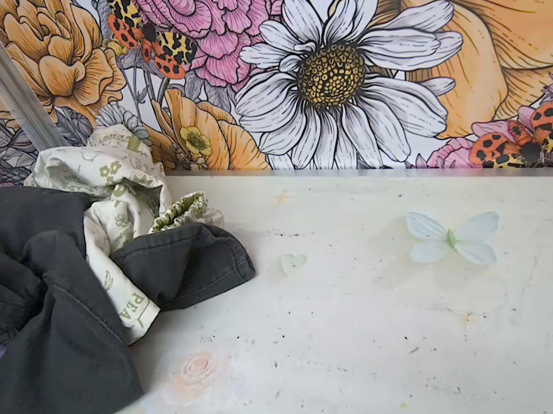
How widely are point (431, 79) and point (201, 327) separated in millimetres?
400

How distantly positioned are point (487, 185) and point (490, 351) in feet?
0.749

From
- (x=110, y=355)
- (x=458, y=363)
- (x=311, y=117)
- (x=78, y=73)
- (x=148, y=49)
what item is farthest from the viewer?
(x=78, y=73)

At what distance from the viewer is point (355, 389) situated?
13.52 inches

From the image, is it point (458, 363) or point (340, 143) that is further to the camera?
point (340, 143)

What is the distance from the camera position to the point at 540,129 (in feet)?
1.590

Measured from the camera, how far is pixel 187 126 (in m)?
0.728

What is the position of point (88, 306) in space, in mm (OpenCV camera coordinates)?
(-179, 91, 392)

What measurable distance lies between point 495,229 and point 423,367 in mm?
184

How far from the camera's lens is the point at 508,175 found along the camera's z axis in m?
0.498

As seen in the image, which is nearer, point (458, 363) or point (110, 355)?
point (458, 363)

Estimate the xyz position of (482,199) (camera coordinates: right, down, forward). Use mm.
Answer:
(254, -7, 473)

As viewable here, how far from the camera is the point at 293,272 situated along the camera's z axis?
0.476m

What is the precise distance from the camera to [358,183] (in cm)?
56.8

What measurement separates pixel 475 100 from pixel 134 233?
0.446m

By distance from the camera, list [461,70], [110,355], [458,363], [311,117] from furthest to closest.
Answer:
[311,117], [461,70], [110,355], [458,363]

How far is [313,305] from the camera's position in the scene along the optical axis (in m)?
0.427

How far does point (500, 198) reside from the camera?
0.465 meters

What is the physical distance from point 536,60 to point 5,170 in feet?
2.991

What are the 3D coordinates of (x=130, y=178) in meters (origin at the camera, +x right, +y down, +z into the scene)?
(-0.172, -0.030, 0.491)

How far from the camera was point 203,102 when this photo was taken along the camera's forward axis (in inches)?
26.72

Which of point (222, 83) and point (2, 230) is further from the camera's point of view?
point (222, 83)

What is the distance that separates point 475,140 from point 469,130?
0.054 ft
